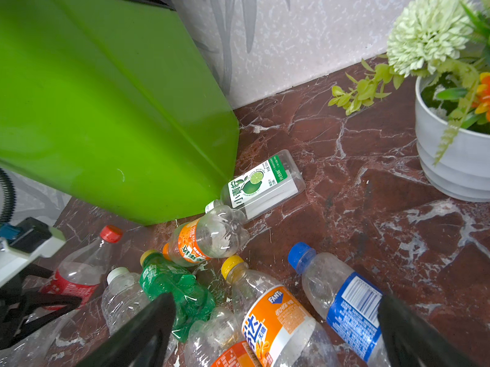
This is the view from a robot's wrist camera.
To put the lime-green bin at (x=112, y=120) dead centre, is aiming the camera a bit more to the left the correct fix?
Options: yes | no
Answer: yes
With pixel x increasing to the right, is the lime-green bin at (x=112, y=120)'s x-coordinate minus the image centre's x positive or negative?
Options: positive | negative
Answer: negative
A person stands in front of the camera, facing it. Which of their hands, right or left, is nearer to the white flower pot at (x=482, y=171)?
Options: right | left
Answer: left
